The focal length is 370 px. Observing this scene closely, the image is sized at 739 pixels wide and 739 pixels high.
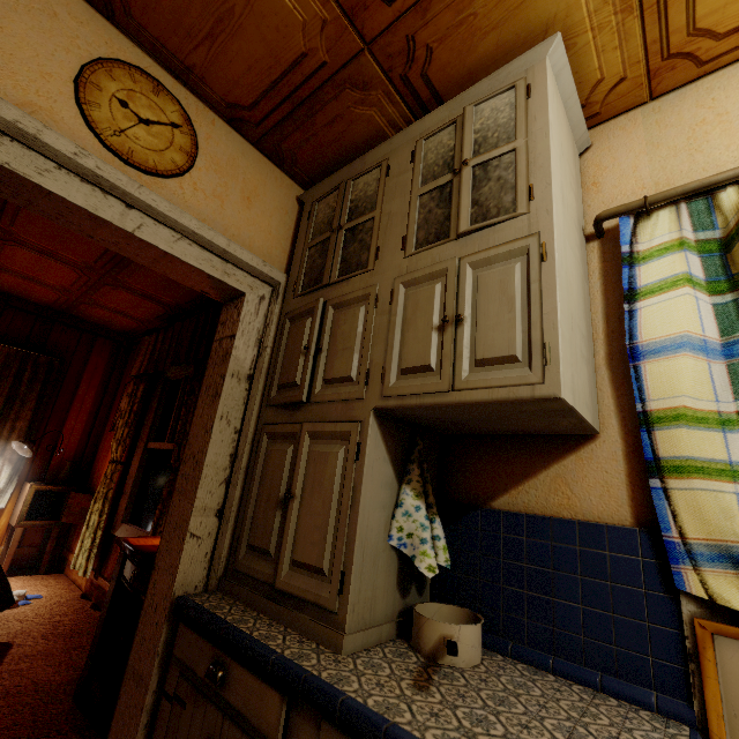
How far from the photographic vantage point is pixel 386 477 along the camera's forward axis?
132cm

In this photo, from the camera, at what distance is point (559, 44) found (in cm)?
129

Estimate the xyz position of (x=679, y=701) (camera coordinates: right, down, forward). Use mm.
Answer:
(799, 856, 953)

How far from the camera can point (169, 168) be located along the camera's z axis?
1.60 m

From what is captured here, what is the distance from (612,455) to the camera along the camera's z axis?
1.23 m

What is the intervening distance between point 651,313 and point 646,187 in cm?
58

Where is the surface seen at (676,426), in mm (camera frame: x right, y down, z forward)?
(898, 167, 1082)

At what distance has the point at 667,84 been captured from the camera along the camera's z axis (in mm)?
1463

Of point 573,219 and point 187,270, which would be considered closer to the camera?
point 573,219

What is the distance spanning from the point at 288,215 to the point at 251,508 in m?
1.56

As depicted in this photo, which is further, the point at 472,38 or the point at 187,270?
the point at 187,270

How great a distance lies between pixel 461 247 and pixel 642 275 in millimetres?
636

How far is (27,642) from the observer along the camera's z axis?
2.56 metres

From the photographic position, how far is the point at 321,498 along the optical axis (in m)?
1.30

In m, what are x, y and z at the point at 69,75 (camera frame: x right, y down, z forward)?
(-1.10, -1.08, 1.36)

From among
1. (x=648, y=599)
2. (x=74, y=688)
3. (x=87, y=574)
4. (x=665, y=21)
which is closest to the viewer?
(x=648, y=599)

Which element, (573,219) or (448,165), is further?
(448,165)

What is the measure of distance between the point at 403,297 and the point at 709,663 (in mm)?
1315

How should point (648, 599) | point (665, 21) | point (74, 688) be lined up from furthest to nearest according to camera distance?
point (74, 688) → point (665, 21) → point (648, 599)

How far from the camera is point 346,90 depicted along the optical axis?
5.35 feet

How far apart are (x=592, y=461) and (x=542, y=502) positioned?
23 centimetres

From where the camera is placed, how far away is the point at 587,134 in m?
1.59

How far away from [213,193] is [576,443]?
1.89m
